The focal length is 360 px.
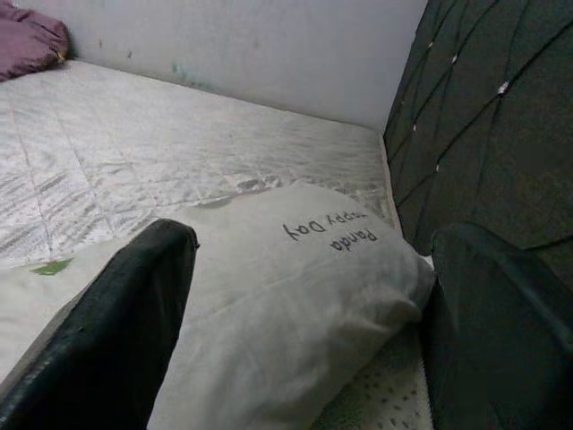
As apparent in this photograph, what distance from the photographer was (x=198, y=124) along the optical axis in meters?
1.118

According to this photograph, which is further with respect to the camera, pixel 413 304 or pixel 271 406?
pixel 413 304

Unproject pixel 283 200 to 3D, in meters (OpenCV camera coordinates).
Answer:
(-0.003, -0.016, 0.545)

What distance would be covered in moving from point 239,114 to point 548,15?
3.129 ft

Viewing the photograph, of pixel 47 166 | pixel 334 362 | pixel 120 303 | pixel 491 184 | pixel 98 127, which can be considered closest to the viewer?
pixel 120 303

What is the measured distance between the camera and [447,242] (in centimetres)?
9.7

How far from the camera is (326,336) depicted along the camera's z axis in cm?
37.7

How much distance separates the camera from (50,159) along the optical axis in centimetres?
81.3

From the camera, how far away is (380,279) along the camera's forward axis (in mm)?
463

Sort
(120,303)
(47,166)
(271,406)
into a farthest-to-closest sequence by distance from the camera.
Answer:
(47,166) → (271,406) → (120,303)

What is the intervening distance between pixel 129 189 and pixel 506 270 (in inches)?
31.19

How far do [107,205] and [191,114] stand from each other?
0.556 metres

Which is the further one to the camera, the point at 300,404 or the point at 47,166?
the point at 47,166

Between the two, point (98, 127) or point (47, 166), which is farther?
point (98, 127)

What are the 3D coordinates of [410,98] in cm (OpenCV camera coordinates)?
(34.8, -31.1, 101.6)

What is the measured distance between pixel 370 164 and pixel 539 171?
2.355ft

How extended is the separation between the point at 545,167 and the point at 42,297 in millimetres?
502

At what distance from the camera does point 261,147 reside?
1.059 m

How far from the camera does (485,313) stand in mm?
78

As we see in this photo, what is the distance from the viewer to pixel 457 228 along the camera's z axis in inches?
3.70

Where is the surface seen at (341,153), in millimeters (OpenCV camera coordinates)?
(171, -174, 1116)

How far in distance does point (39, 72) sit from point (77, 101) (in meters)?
0.304

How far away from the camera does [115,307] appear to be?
0.201 ft
